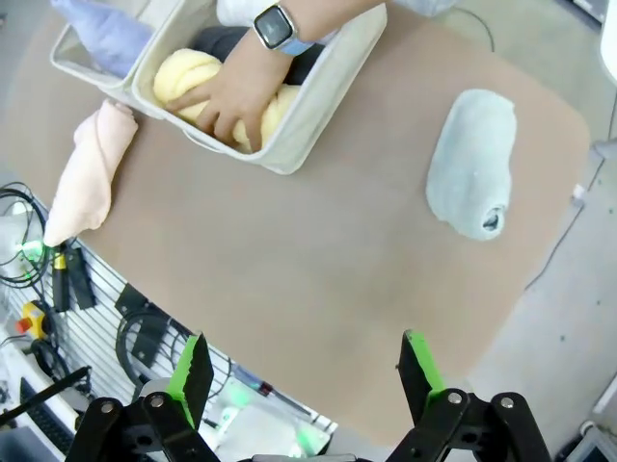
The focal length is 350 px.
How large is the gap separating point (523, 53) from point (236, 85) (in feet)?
4.799

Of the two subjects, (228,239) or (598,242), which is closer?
(228,239)

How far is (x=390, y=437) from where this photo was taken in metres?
0.475

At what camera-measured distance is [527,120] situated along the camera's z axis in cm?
40.6

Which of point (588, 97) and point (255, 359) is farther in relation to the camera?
point (588, 97)

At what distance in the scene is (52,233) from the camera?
0.447m

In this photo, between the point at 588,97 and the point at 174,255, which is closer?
the point at 174,255

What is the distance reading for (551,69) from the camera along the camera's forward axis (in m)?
1.153

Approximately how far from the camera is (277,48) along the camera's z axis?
29.7 centimetres

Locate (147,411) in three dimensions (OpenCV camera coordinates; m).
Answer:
(-0.048, 0.051, 0.088)

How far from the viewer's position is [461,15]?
121.9 cm

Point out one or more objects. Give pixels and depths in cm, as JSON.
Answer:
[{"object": "yellow roll", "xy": [184, 78], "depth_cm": 38.8}, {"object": "rack", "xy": [108, 335], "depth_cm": 73.4}]

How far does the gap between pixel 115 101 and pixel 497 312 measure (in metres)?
0.708

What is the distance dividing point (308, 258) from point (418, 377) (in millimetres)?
370

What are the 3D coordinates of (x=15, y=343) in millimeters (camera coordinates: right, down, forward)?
(-889, 313, 757)

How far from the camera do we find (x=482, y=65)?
41.1cm

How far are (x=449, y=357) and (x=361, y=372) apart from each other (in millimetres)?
129

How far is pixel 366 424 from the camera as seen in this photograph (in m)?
0.480
